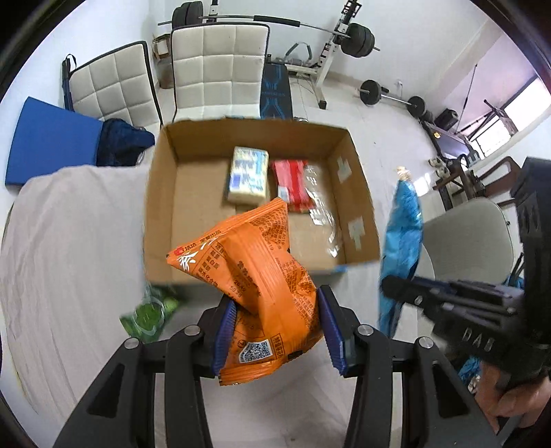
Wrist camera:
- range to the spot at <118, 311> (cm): 27.9
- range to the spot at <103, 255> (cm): 29.7
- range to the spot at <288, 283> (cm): 10.2
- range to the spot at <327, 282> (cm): 37.6
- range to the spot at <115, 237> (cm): 31.3
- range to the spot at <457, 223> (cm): 63.1
